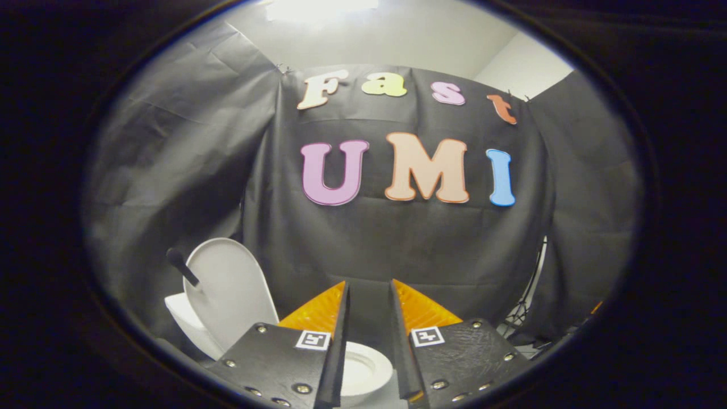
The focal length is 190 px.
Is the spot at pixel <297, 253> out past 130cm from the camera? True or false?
False
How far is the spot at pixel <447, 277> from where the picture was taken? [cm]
62.1
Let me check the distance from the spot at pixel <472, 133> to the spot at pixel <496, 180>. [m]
0.276
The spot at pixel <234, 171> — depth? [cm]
63.3
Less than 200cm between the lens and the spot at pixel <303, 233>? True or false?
True
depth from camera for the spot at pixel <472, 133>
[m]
0.703
